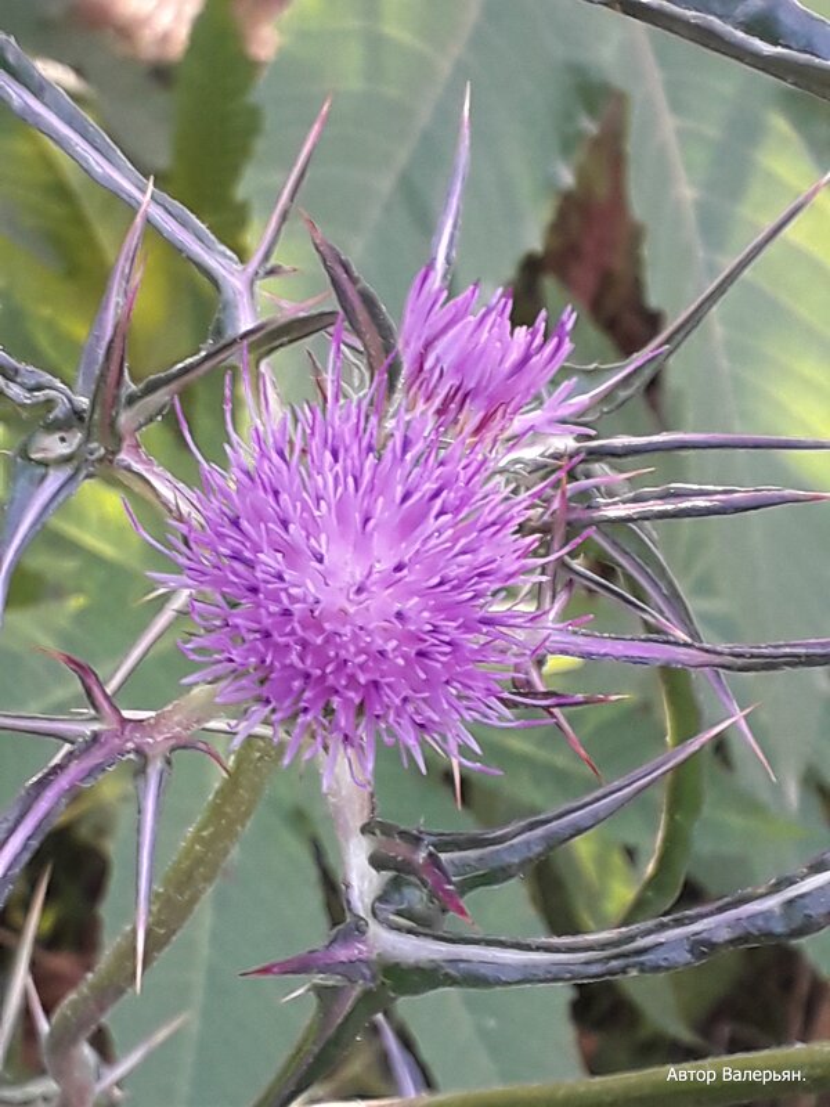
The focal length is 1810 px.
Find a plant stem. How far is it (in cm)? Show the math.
Location: (165, 905)
Opposite edges: (49, 1068), (273, 742)
Apparent size = sqrt((273 - 49)^2 + (1068 - 742)^2) = 396 px
Physical size ≈ 3.0 cm
Distance = focal length * physical size / apparent size = 1810 * 3.0 / 396 = 13.7 cm
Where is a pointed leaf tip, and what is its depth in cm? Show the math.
Location: (453, 198)
Opposite edges: (439, 282), (468, 82)
Apparent size = sqrt((468 - 439)^2 + (282 - 82)^2) = 202 px
Physical size ≈ 1.6 cm
Distance = focal length * physical size / apparent size = 1810 * 1.6 / 202 = 14.3 cm
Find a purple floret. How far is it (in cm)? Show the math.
Location: (358, 581)
Opposite edges: (255, 428), (475, 752)
Apparent size = sqrt((475 - 255)^2 + (752 - 428)^2) = 392 px
Physical size ≈ 2.8 cm
Distance = focal length * physical size / apparent size = 1810 * 2.8 / 392 = 12.9 cm
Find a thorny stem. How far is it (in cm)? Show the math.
Location: (352, 837)
Opposite edges: (342, 756), (367, 920)
Apparent size = sqrt((367 - 342)^2 + (920 - 756)^2) = 166 px
Physical size ≈ 1.2 cm
Distance = focal length * physical size / apparent size = 1810 * 1.2 / 166 = 13.1 cm
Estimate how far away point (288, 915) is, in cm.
20.4
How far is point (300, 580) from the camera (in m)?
0.13
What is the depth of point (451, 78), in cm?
20.5
